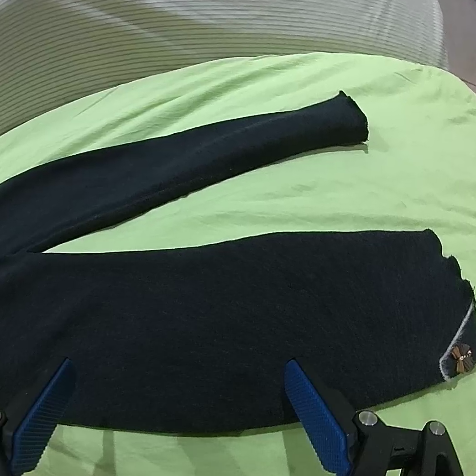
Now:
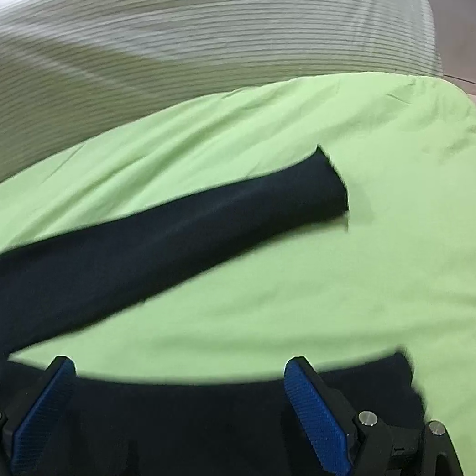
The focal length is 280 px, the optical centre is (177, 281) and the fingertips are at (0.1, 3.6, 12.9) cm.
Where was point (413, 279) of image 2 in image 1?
[426, 192]
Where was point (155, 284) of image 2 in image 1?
[195, 182]
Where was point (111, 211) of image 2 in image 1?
[147, 134]
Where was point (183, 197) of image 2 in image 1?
[220, 121]
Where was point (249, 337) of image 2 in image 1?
[294, 214]
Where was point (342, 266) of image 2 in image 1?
[367, 174]
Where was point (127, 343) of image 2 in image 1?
[169, 227]
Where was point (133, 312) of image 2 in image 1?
[175, 204]
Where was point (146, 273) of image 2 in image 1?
[188, 173]
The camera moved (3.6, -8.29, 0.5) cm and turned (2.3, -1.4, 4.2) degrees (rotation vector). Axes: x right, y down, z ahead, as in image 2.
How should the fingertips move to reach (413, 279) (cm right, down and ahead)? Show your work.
In image 1: (426, 192)
Lens distortion: too large to triangulate
Depth ≈ 14.9 cm
Right of the camera ≈ 17.1 cm
Down from the camera ≈ -0.1 cm
From the fingertips = (right, down, depth) - fingertips = (17.1, -0.1, 14.9) - (0.1, 3.6, 12.9) = (17.0, -3.7, 2.0) cm
If I closed now, would that point be between the fingertips? no
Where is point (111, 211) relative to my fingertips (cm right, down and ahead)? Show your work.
In image 1: (147, 134)
Lens distortion: too large to triangulate
Depth ≈ 31.1 cm
Right of the camera ≈ -7.7 cm
Down from the camera ≈ -8.1 cm
From the fingertips = (right, down, depth) - fingertips = (-7.7, -8.1, 31.1) - (0.1, 3.6, 12.9) = (-7.8, -11.7, 18.2) cm
If I closed now, would that point be between the fingertips? no
